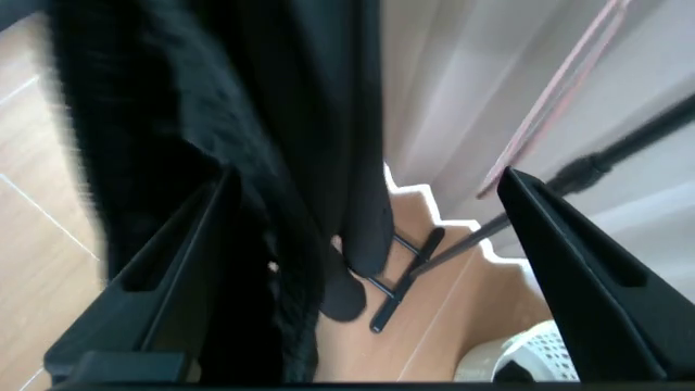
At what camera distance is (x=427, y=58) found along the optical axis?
75.5 centimetres

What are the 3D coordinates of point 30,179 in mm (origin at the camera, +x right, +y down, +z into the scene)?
(-1029, -52, 1132)

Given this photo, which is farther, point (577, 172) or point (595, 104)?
point (595, 104)

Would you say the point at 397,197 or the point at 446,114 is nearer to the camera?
the point at 446,114

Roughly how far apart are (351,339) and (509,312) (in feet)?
1.722

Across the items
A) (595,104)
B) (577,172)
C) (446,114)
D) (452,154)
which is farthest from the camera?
(452,154)

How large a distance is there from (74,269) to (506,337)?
4.405ft

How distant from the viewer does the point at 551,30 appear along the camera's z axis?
562mm

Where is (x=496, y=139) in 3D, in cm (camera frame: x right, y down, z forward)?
(33.6, -12.4, 77.1)

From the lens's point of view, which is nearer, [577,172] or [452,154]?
[577,172]

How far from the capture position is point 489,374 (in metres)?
0.822

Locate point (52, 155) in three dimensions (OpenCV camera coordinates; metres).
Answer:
(-0.986, -0.134, 1.167)

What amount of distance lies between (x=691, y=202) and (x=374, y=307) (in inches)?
31.20

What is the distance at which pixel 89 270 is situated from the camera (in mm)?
1053

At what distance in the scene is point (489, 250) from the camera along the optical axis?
116.2 cm

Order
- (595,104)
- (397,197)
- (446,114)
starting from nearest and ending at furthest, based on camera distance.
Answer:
(595,104) < (446,114) < (397,197)

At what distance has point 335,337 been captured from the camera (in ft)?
3.466

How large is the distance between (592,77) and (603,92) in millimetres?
39

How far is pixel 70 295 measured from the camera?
1.023m

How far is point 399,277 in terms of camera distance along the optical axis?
112.7cm

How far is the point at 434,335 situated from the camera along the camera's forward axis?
42.72 inches

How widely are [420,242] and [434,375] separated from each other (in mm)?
405

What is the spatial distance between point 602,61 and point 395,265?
80.6 cm
